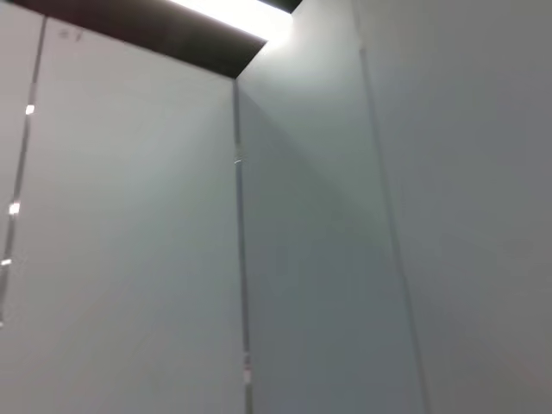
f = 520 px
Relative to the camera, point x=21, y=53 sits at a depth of 901mm.
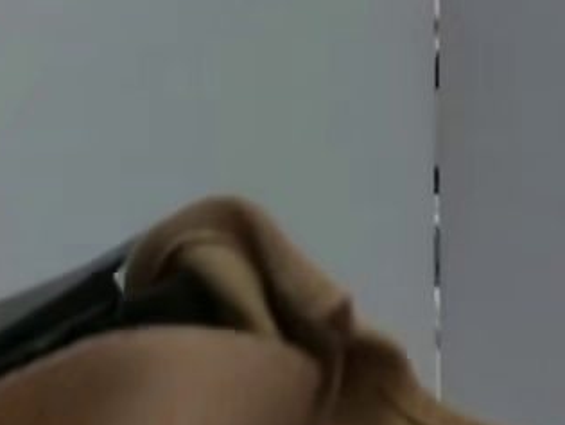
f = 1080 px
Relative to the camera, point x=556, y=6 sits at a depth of 736mm.
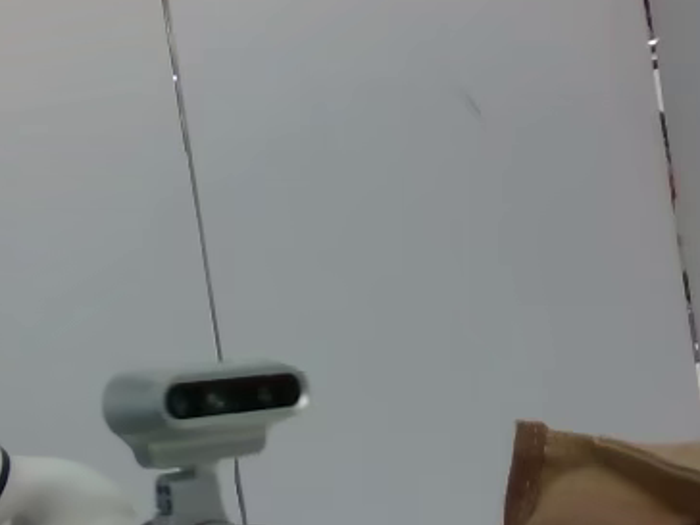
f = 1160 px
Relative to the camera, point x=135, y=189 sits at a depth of 879mm.
